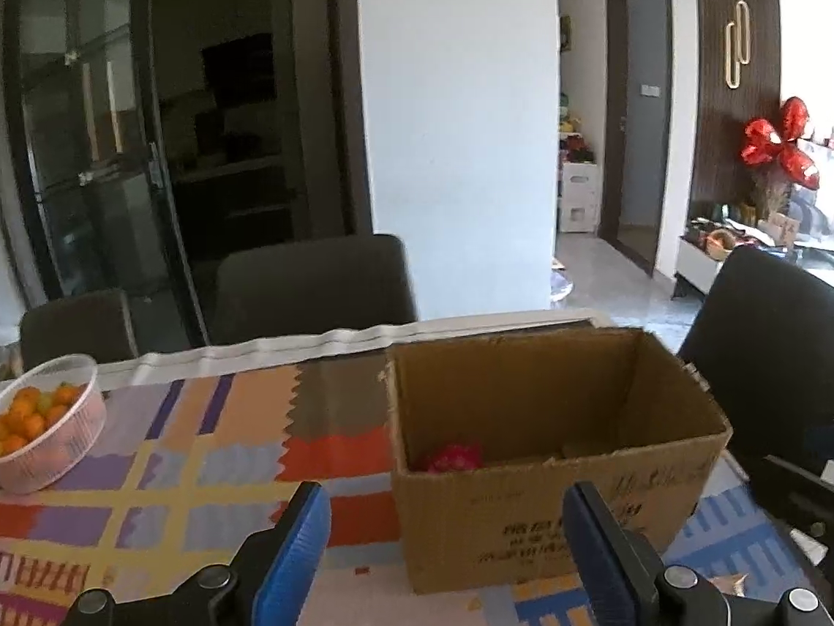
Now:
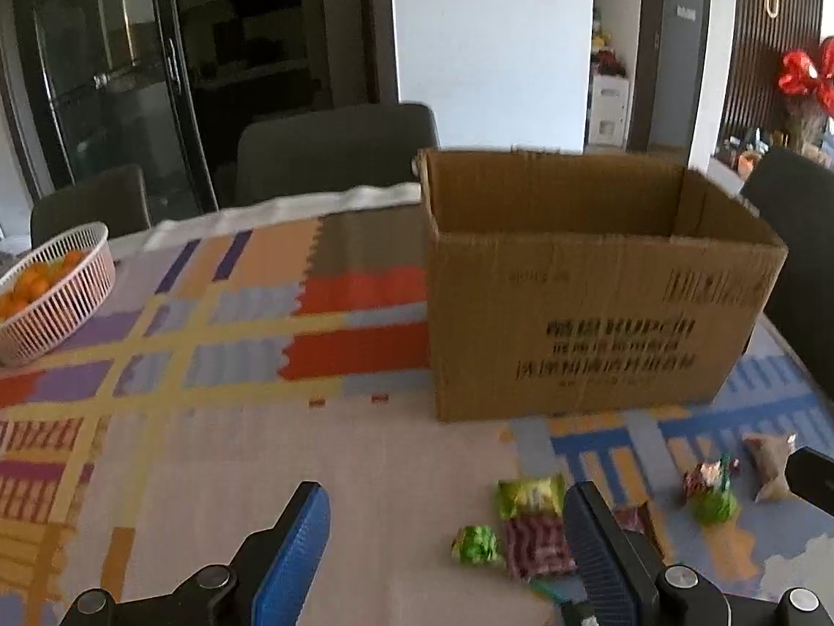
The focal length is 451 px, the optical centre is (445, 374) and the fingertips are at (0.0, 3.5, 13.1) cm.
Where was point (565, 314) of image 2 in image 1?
[519, 519]
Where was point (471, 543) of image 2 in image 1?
out of view
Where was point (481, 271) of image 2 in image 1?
[443, 497]
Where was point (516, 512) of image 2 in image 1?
out of view
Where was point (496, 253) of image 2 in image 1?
[454, 485]
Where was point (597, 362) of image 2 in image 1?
[552, 546]
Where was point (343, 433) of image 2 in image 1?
[330, 603]
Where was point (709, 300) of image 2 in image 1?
[655, 486]
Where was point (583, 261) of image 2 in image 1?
[533, 481]
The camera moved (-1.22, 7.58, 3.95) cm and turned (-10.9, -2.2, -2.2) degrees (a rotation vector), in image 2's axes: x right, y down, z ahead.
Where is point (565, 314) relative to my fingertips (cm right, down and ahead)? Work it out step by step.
Same point in image 1: (519, 519)
Lens distortion: too large to triangulate
Depth by eye ≈ 24.8 cm
Right of the camera ≈ 6.8 cm
Down from the camera ≈ -3.4 cm
Offset = (right, down, depth) - fingertips = (6.8, -3.4, 24.8) - (0.0, 3.5, 13.1) = (6.8, -6.9, 11.7) cm
Between the fingers? no
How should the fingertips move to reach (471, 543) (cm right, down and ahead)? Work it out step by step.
Same point in image 1: out of view, so can't triangulate
Depth by eye ≈ 23.4 cm
Right of the camera ≈ 1.4 cm
Down from the camera ≈ 9.3 cm
Offset = (right, down, depth) - fingertips = (1.4, 9.3, 23.4) - (0.0, 3.5, 13.1) = (1.4, 5.8, 10.3) cm
Between the fingers? no
